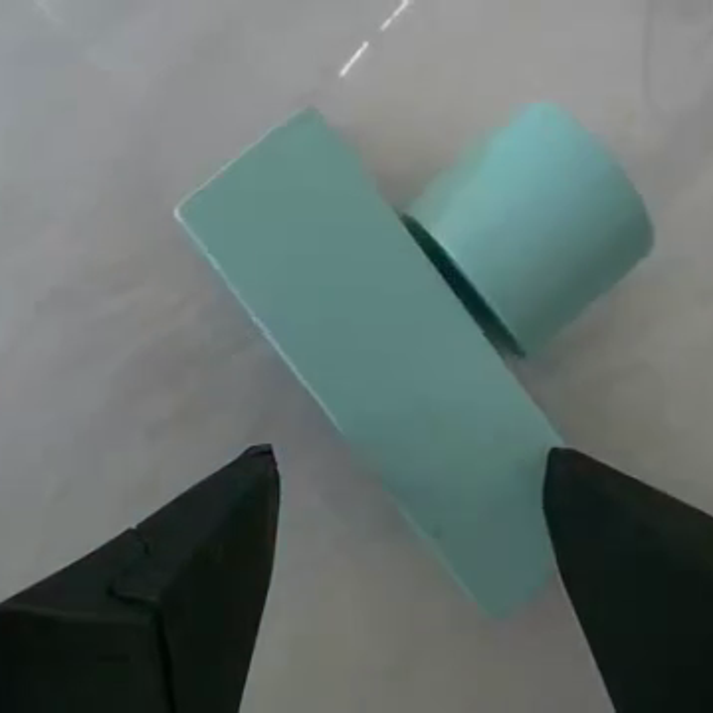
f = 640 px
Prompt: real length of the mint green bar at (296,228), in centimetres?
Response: Roughly 8.5 centimetres.

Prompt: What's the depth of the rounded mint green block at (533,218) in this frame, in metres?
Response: Roughly 0.102 metres.

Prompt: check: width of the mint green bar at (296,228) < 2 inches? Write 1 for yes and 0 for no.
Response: 1

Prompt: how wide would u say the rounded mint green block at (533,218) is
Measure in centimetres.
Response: Roughly 3.1 centimetres.

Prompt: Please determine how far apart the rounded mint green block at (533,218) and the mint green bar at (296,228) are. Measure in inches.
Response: Roughly 1.5 inches.

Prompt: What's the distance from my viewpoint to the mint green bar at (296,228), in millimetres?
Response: Roughly 102 millimetres.

